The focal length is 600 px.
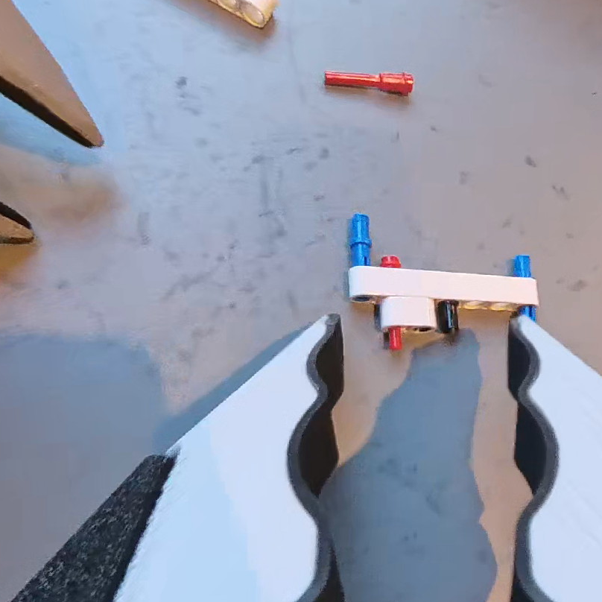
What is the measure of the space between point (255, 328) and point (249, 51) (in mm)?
82

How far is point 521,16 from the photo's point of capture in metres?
0.207

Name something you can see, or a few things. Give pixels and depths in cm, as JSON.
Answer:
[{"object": "loose red pin", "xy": [369, 82], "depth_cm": 18.6}, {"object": "small assembly", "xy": [442, 289], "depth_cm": 16.2}]

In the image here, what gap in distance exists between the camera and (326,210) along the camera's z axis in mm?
175

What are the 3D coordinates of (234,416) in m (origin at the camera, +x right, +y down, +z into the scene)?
(-0.010, 0.020, 0.104)

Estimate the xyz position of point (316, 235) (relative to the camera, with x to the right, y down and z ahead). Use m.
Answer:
(0.006, -0.017, 0.172)

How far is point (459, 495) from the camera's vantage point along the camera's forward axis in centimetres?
14.9

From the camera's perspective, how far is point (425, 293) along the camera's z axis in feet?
0.528

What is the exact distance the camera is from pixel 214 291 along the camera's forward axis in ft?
0.535

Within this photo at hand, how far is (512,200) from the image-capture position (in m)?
0.183

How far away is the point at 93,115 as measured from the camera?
0.580 ft

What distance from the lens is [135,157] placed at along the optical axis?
174 millimetres
